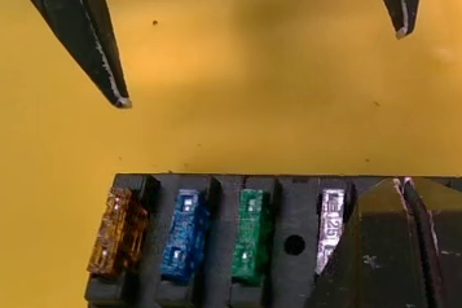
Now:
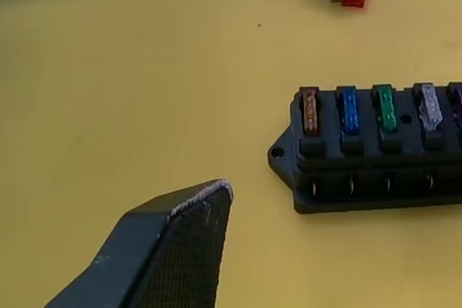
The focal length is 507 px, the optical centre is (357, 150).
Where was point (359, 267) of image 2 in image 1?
out of view
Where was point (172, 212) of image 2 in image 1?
on the gripper
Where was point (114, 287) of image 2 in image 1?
on the gripper
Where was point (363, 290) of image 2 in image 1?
out of view
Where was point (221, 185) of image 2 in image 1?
on the gripper
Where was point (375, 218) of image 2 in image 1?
out of view
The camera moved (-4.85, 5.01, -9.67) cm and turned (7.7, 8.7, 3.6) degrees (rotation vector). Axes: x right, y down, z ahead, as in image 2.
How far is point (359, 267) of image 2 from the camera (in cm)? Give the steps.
In image 1: out of view, so can't triangulate
Depth ≈ 19.5 cm
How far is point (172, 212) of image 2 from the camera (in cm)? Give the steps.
In image 1: it moves with the camera, so can't triangulate
Depth ≈ 7.5 cm
